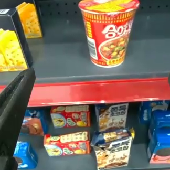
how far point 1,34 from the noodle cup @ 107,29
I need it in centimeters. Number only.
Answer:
16.2
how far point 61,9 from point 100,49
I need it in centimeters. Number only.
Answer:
27.7
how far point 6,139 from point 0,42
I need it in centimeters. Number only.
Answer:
23.3
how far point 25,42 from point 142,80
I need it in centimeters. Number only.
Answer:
20.9
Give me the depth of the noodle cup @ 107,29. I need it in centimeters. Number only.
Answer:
24.6
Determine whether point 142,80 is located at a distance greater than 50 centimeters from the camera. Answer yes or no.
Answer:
no
